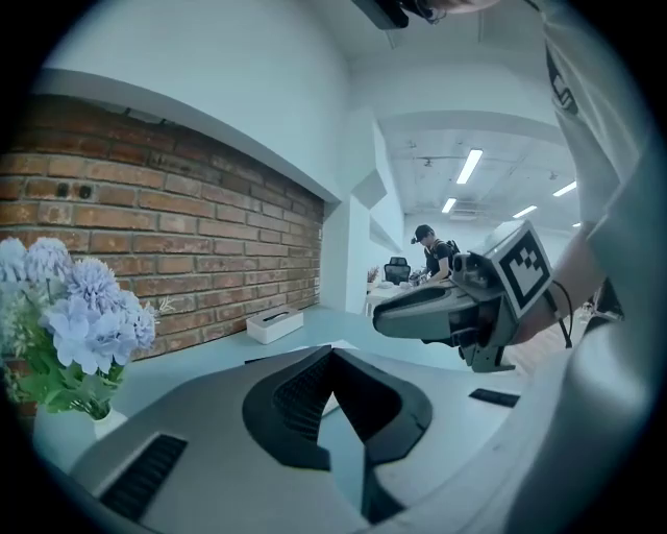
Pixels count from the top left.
real distance the point at column 252, row 328 to the point at column 397, row 178 = 420cm.
the point at column 453, row 156 depth value = 229cm.
nearer item, the point at column 452, row 150 vs the point at column 252, row 328 = The point at column 252, row 328.
the point at column 365, row 228 depth estimate = 119cm.
the point at column 303, row 241 observed depth = 87cm.
3D distance between the point at column 365, row 228 and the point at column 303, row 241 = 54cm.
estimated depth of the point at column 351, row 353 = 10cm.
